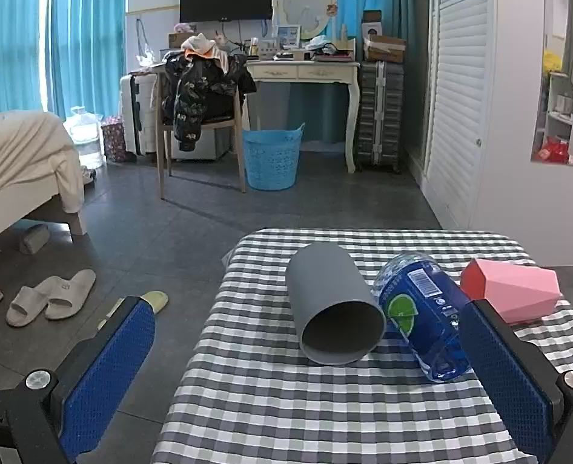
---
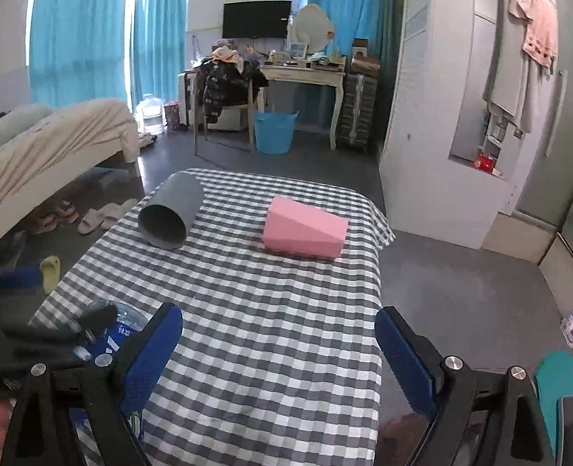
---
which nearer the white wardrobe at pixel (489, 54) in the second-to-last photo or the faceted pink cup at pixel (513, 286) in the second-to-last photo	faceted pink cup
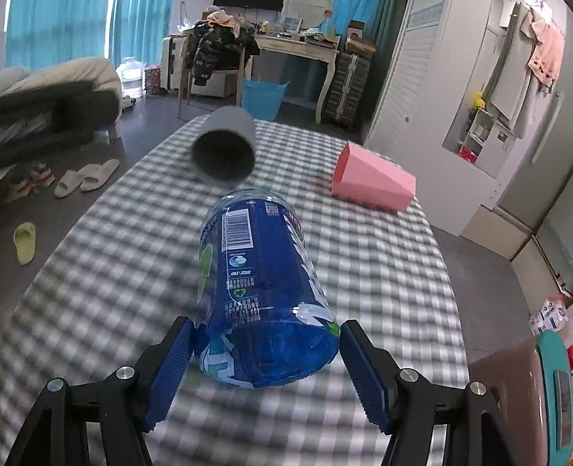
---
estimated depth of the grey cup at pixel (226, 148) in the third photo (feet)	1.0
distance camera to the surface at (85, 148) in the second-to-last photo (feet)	3.6
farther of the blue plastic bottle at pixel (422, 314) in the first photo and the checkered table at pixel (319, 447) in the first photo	blue plastic bottle
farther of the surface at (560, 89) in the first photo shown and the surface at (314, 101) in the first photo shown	surface at (314, 101) in the first photo shown
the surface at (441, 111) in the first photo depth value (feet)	5.5
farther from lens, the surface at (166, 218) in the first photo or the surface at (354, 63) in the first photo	surface at (354, 63) in the first photo
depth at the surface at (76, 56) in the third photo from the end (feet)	9.2
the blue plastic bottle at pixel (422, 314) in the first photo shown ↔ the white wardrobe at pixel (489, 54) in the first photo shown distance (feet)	3.7
